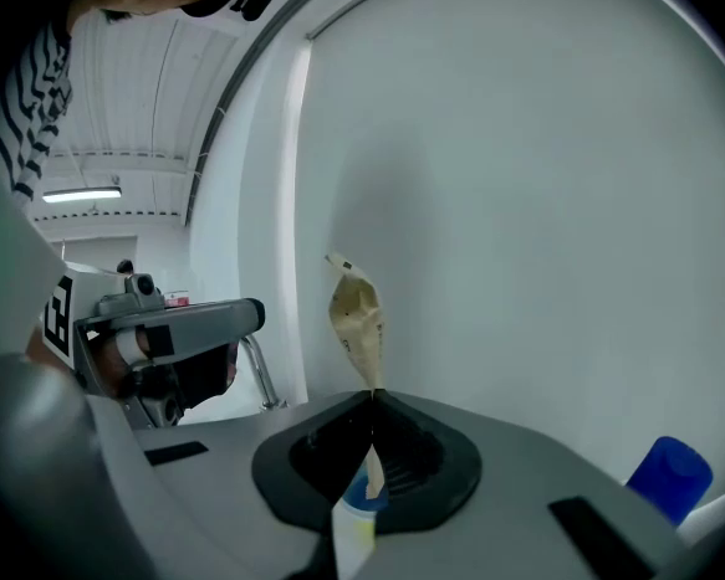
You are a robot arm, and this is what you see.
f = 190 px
Prompt: Is point x=294, y=205 more distant from the camera than 900 mm?
Response: Nope.

Prompt: What's the spatial distance between point x=432, y=225 and point x=294, y=205? Use mm. Leave out the unit.
Response: 442

Prompt: Could you estimate how far point x=432, y=225 is from the camera? Use mm. Leave out the unit.
Response: 304

Prompt: Which one's further back, point x=267, y=278 or point x=452, y=234?
Response: point x=267, y=278

Prompt: Point x=398, y=158 — depth? Use mm. Leave out the unit.
Response: 331

Prompt: Give me the depth of point x=320, y=307. Use mm. Leave out the unit.
Response: 484

Prompt: What depth does the camera see point x=323, y=137 at? Use mm. Leave out the unit.
Response: 463

